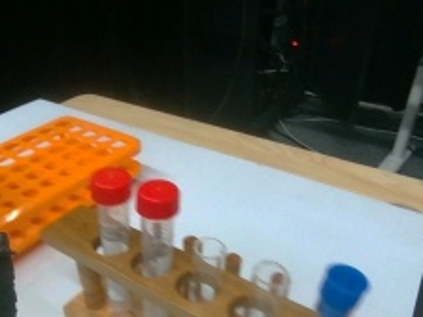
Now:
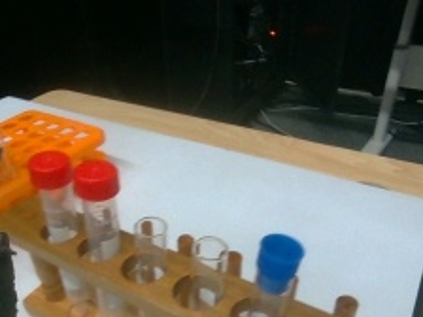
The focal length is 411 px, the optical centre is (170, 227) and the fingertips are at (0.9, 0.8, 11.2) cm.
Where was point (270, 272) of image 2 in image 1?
[332, 301]
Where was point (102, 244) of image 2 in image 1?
[157, 260]
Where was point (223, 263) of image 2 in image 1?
[280, 287]
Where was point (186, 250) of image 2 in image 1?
[233, 269]
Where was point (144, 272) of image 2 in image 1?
[194, 289]
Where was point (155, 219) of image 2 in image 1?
[213, 240]
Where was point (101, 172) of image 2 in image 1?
[163, 192]
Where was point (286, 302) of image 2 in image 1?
out of view
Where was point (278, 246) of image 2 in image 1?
[344, 276]
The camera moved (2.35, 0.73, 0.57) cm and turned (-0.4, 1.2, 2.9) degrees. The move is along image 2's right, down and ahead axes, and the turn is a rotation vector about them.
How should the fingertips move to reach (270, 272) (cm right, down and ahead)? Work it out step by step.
Match in image 1: (332, 301)
Lens distortion: small
Corrected for the turn = (332, 301) rotated by (0.4, -1.2, -2.9) degrees = (325, 289)
Shift in x = 325 - 270 = 55 px
Pixels from centre = 325 - 170 = 155 px
Depth = (focal length × move right - pixels from centre × move ahead) / shift = (411 × 2.35 - 155 × 0.57) / 55 = (965.85 - 88.35) / 55 = 877.5 / 55 = 16.0 cm
Right of the camera = (x - centre x) × depth / focal length = (270 - 170) × 16.0 / 411 = 3.9 cm
Down from the camera = (y - centre y) × depth / focal length = (272 - 227) × 16.0 / 411 = 1.8 cm
From the fingertips = (right, down, depth) - fingertips = (3.9, 1.8, 16.0) - (0.9, 0.8, 11.2) = (3.0, 1.0, 4.8) cm
Between the fingers? no
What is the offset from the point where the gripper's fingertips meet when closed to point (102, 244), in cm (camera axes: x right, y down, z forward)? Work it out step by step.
Match in image 1: (157, 260)
Lens distortion: small
Corrected for the turn = (157, 260) rotated by (0.4, -1.2, -2.9) degrees = (150, 258)
Shift in x = 150 - 102 = 48 px
Pixels from centre = 150 - 170 = -20 px
Depth = (focal length × move right - pixels from centre × move ahead) / shift = (411 × 2.35 - (-20) × 0.57) / 48 = (965.85 - (-11.4)) / 48 = 977.25 / 48 = 20.4 cm
Right of the camera = (x - centre x) × depth / focal length = (102 - 170) × 20.4 / 411 = -3.4 cm
Down from the camera = (y - centre y) × depth / focal length = (244 - 227) × 20.4 / 411 = 0.8 cm
From the fingertips = (right, down, depth) - fingertips = (-3.4, 0.8, 20.4) - (0.9, 0.8, 11.2) = (-4.3, 0.0, 9.2) cm
Between the fingers? no
